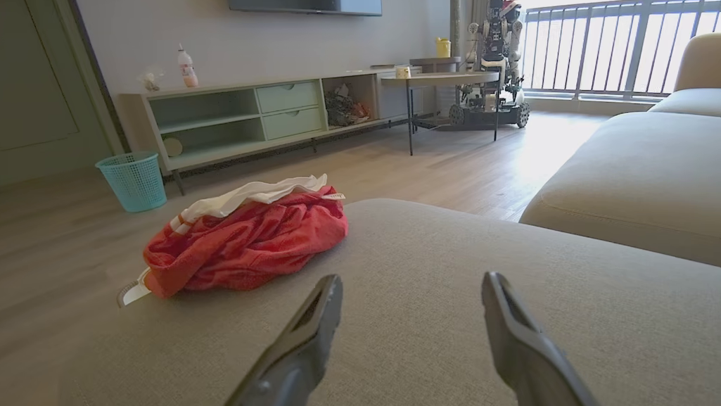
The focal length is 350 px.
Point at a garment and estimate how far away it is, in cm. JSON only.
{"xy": [219, 251], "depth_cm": 34.0}
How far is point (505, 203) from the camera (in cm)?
151.8
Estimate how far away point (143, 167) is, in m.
1.572
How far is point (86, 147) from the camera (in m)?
2.203
